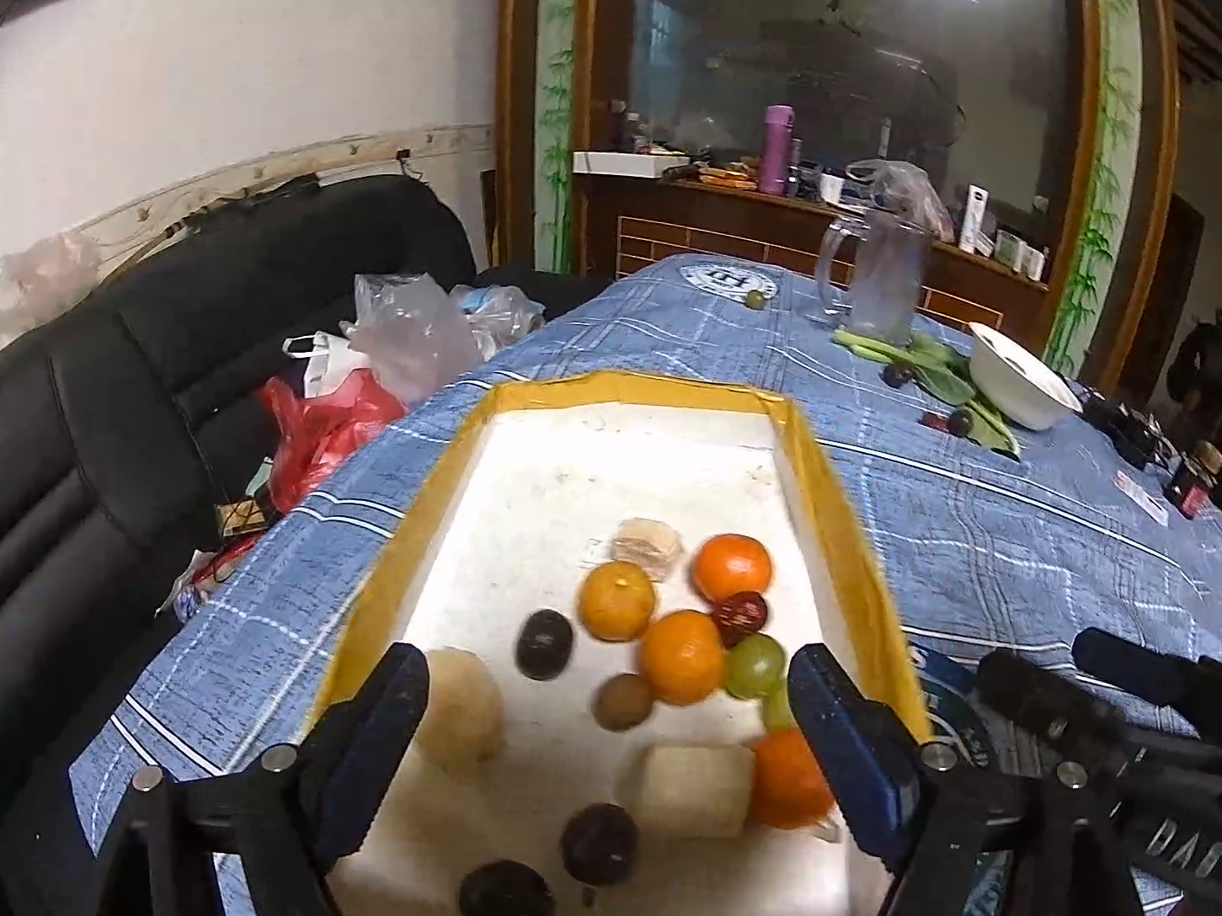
[INFO] required jaw opening for the brown kiwi: 2.3 cm
[INFO] the red date at pixel (740,611) to the brown kiwi at pixel (622,702) dist: 6.0 cm
[INFO] depth to the red date: 19.8 cm
